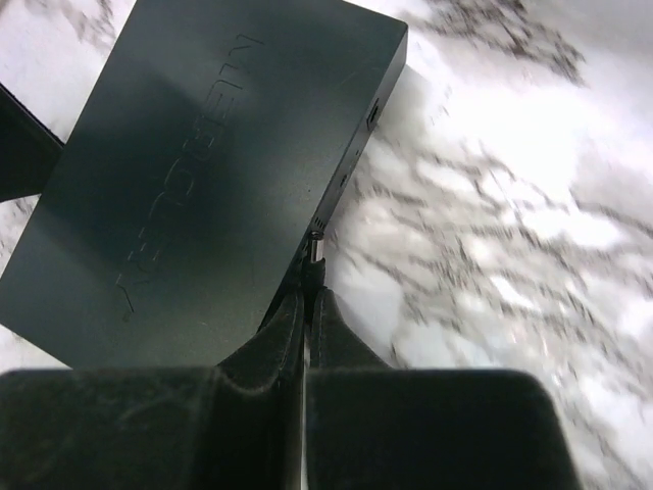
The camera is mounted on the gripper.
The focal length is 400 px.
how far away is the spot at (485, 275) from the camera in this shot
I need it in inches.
5.8in

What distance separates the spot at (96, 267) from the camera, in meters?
0.142m

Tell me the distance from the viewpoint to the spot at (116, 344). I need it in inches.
5.5in

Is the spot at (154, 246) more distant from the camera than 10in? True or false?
false

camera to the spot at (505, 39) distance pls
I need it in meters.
0.153m

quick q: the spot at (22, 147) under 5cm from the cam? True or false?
false

